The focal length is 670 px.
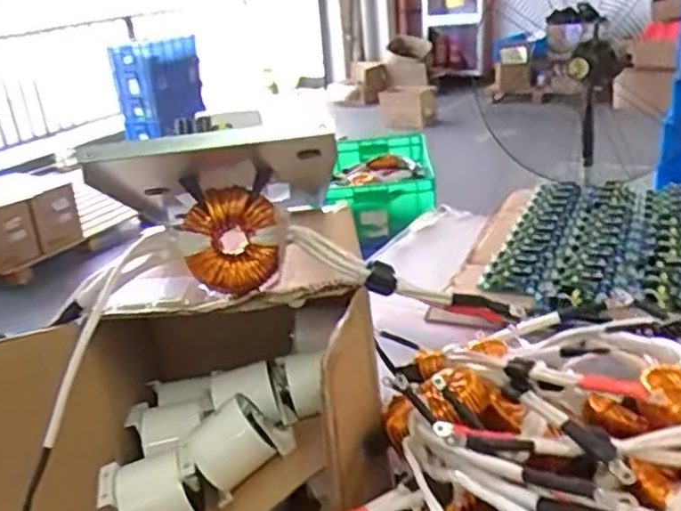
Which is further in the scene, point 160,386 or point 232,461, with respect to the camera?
point 160,386

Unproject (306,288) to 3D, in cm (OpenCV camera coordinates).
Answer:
(-3.5, 3.5, 69.9)

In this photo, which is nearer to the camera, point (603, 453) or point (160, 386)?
point (603, 453)

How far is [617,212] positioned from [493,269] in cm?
37.3

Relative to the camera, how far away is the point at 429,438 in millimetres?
634

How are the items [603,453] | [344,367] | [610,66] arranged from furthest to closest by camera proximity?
[610,66] → [344,367] → [603,453]

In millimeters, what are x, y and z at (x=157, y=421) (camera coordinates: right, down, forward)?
(-214, 194, 776)

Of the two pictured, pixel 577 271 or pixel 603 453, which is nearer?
pixel 603 453

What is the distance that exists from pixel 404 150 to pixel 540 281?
1345 millimetres

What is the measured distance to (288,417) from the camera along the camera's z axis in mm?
795

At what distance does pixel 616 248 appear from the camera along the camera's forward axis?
1.33 m

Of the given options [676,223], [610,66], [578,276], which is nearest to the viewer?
[578,276]

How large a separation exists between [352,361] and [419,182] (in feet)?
4.70

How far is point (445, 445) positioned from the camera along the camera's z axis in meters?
0.62

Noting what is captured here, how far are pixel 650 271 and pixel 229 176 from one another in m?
0.81

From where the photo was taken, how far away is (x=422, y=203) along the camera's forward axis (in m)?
2.02

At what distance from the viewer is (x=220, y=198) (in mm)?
692

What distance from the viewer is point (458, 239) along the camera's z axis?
64.44 inches

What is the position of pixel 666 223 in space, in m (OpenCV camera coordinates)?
(0.656, -0.064, 1.400)

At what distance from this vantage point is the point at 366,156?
2.47 meters

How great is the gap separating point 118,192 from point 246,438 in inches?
11.81

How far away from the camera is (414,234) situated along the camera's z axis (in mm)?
1643

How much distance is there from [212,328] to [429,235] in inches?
34.74
